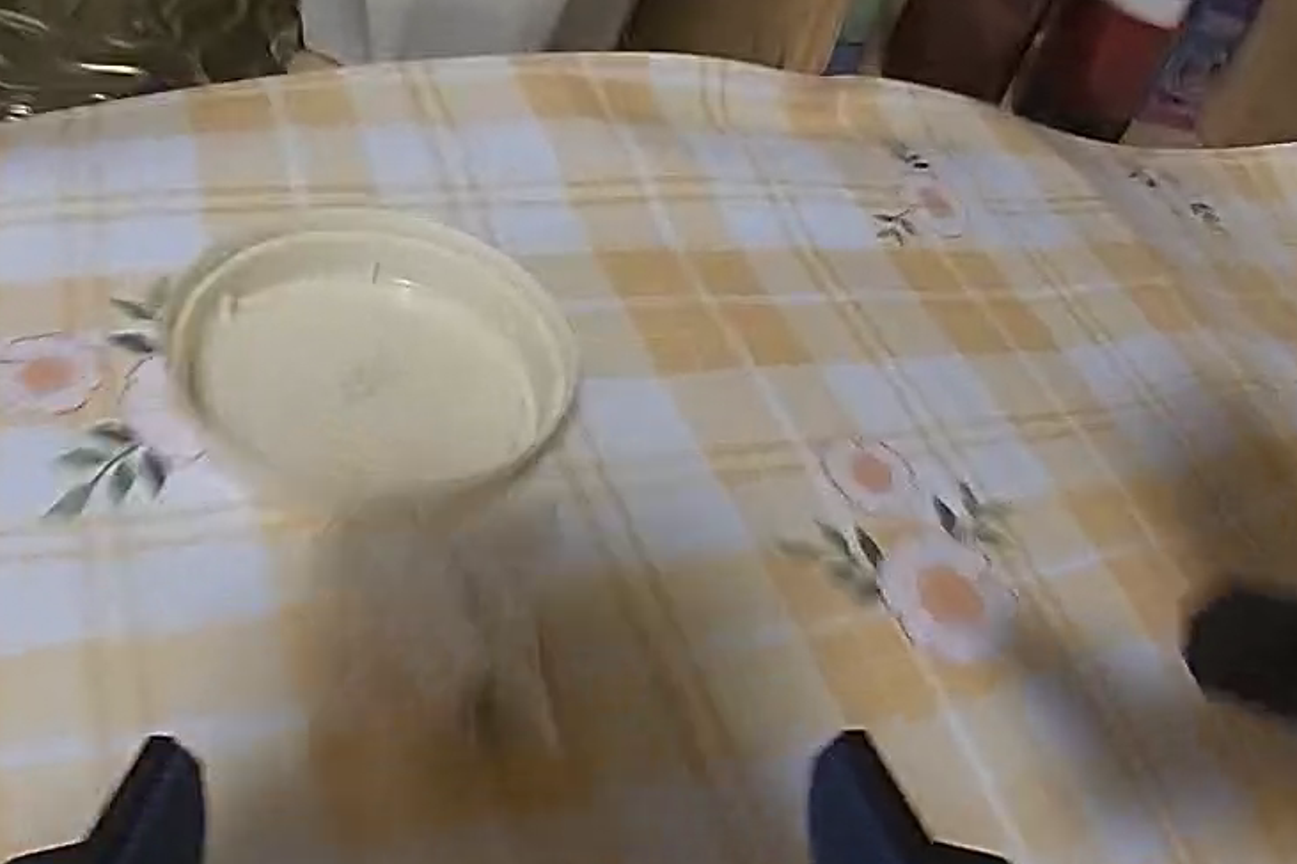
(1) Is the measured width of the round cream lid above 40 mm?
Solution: Yes
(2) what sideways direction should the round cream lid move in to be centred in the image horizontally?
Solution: Right
